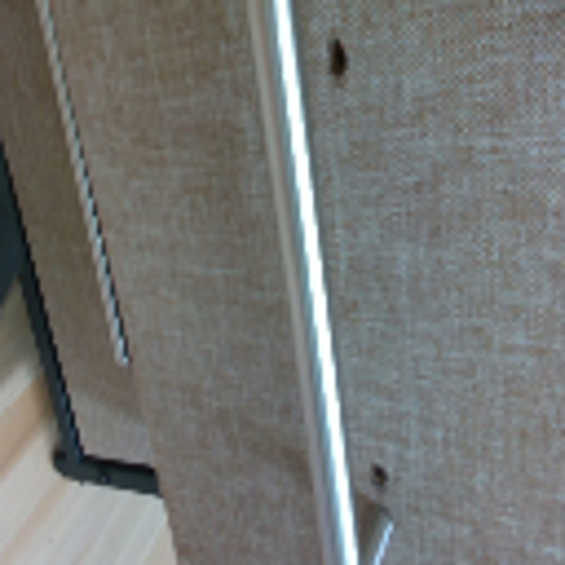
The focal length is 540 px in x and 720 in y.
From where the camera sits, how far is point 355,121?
0.152 metres

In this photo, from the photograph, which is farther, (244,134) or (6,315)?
(6,315)

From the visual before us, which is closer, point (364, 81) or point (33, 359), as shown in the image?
point (364, 81)

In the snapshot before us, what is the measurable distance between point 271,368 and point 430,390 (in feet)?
0.187

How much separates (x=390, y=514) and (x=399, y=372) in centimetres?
4.3

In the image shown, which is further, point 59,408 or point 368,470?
point 59,408

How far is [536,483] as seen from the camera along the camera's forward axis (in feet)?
0.531

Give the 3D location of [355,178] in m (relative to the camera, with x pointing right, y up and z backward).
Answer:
(0.021, 0.022, -0.157)

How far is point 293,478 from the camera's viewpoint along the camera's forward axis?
0.207 m

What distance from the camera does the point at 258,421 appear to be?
207 mm

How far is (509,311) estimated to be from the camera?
0.149m

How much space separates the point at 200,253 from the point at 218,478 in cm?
7.6

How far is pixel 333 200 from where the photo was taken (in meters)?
0.162

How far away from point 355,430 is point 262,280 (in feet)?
0.162

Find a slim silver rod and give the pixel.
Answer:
(302,267)

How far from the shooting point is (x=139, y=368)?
229 millimetres

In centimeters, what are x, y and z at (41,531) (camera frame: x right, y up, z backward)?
(-20.9, -16.2, -47.6)

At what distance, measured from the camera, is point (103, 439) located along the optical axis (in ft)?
1.544
